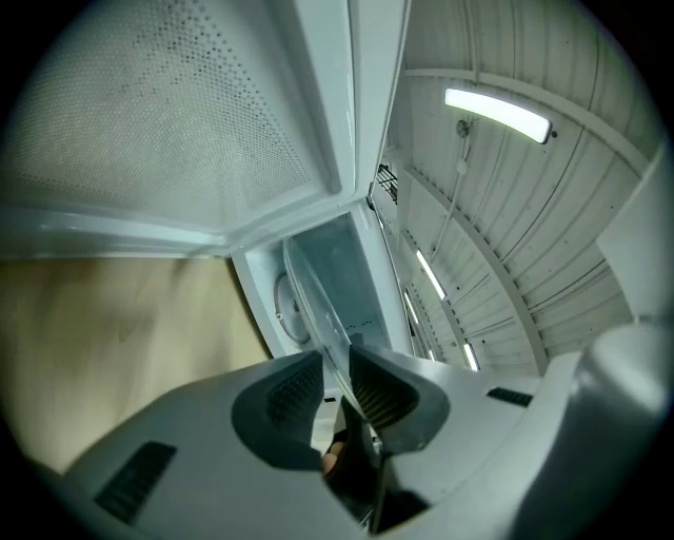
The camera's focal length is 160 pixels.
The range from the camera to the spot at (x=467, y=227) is 2.05 m.
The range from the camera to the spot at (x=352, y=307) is 0.52 m.
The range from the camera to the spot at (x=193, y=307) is 0.16 m.
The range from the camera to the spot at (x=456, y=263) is 2.78 m.
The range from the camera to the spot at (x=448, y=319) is 3.34 m.
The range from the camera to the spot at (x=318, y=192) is 0.16 m.
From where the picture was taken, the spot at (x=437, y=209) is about 2.74 m away.
